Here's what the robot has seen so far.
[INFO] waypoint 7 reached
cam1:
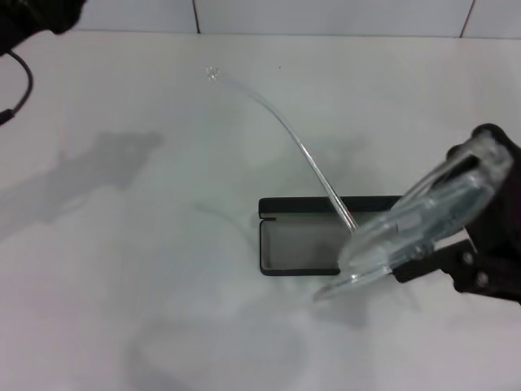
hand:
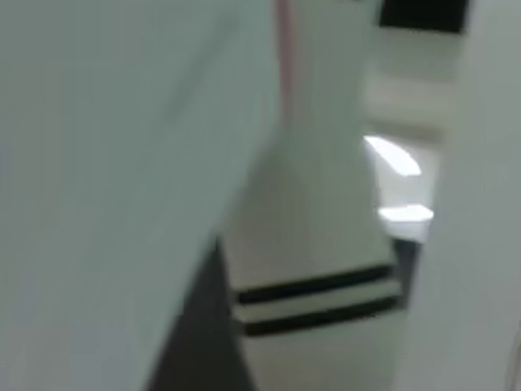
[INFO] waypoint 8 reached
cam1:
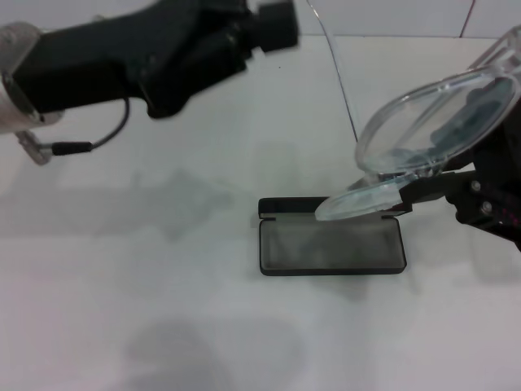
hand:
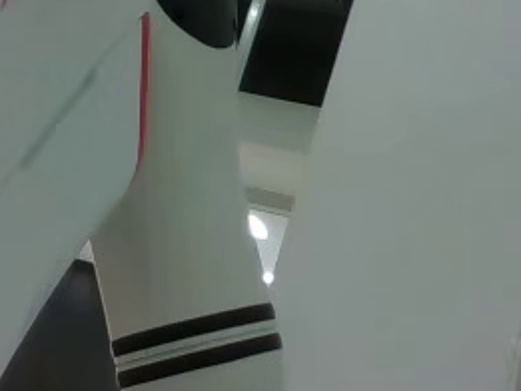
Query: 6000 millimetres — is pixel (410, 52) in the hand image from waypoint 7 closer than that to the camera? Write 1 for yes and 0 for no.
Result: 1
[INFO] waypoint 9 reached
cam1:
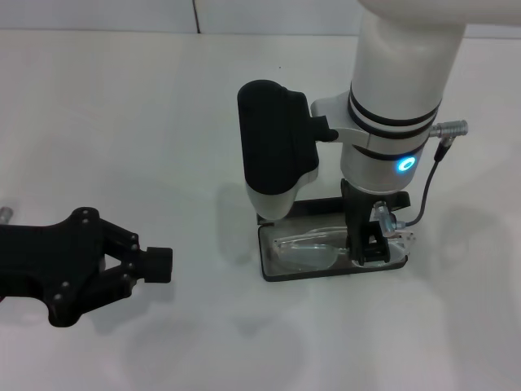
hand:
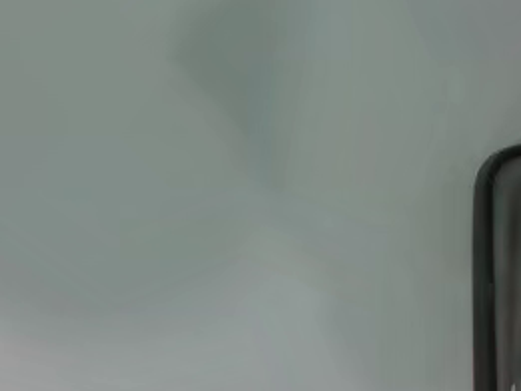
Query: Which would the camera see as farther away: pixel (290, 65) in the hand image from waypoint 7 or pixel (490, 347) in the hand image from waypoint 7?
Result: pixel (490, 347) in the hand image from waypoint 7
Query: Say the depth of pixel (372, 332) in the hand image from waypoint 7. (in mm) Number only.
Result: 475
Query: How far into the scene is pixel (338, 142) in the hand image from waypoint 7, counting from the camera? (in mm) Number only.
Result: 461
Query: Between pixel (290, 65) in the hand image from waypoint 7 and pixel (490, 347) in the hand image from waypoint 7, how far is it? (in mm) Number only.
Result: 427
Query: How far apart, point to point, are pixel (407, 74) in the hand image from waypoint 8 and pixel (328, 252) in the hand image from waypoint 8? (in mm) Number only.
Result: 140
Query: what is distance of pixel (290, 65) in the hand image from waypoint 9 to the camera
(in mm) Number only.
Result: 235
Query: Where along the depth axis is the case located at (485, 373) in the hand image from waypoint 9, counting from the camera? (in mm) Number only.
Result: 231
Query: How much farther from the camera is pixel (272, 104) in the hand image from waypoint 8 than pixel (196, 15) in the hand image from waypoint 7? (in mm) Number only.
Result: 3466
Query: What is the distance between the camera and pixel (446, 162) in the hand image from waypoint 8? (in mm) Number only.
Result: 835
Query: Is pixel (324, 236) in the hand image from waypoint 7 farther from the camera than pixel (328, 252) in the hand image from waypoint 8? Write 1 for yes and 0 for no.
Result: 0
